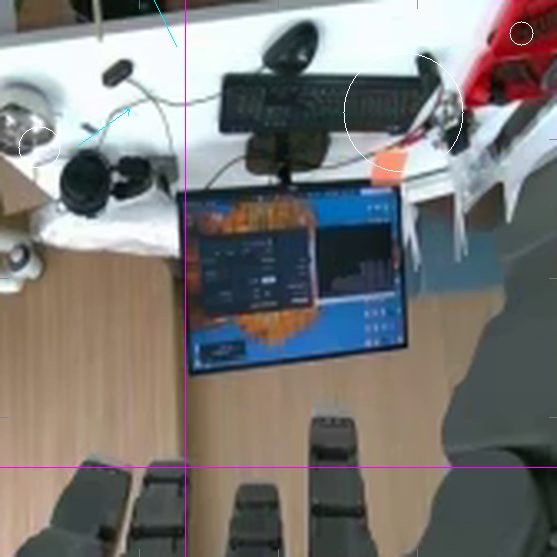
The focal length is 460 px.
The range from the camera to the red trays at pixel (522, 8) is 0.768 m.
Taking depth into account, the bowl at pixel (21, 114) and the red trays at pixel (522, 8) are 0.873 m apart.
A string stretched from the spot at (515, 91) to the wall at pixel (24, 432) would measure 2.703 m.
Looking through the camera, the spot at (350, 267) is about 1.123 m away.
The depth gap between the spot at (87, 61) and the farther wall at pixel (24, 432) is 1.770 m.
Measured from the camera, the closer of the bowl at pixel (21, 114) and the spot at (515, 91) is the bowl at pixel (21, 114).
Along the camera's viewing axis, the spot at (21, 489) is 2.536 m out.
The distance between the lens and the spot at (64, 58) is 0.781 m.
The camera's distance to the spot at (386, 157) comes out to 1.105 m.
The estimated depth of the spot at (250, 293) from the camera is 1.085 m.
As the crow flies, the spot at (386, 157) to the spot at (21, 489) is 2.510 m.
